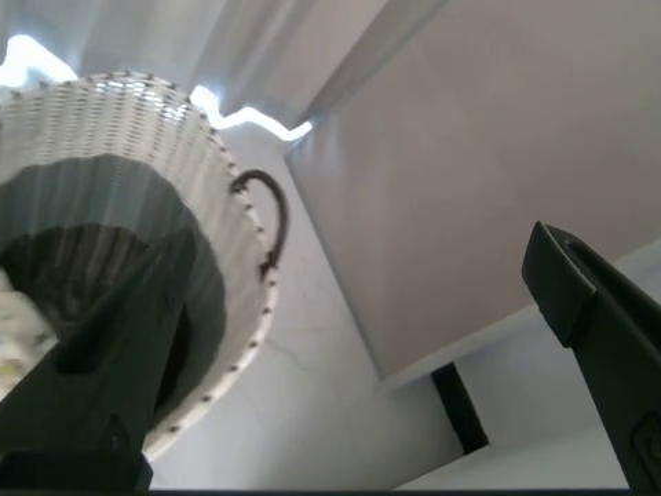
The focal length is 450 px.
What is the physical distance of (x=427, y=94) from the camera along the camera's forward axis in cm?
113.2

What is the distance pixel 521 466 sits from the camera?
37.10 inches

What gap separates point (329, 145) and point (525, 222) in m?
0.608

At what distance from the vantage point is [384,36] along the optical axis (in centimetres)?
113.1

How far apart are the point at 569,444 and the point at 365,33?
106.5cm

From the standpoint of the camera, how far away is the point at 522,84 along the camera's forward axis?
985 millimetres

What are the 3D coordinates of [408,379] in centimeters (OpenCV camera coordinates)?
(20.2, 34.3, 116.7)

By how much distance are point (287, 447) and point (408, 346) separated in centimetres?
40.6

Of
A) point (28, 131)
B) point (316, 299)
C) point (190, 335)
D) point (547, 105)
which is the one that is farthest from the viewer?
point (316, 299)

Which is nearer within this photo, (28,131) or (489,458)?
(28,131)

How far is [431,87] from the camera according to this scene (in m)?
1.123

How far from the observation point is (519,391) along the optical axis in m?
1.089

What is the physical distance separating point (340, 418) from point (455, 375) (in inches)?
14.36

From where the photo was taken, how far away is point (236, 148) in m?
1.290

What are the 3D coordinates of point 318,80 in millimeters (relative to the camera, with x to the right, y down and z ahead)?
(-33, -455, 1206)

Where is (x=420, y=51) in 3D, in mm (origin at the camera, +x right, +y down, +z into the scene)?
(228, -500, 1131)

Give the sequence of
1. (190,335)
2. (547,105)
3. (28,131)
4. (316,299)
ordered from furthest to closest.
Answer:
(316,299) → (547,105) → (190,335) → (28,131)

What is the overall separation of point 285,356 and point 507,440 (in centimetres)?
59.7

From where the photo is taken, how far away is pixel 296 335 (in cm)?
113.0

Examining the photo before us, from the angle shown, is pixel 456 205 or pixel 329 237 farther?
pixel 329 237

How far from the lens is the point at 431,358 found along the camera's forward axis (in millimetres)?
1123

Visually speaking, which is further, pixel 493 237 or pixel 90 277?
pixel 493 237

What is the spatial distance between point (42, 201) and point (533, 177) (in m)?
0.936
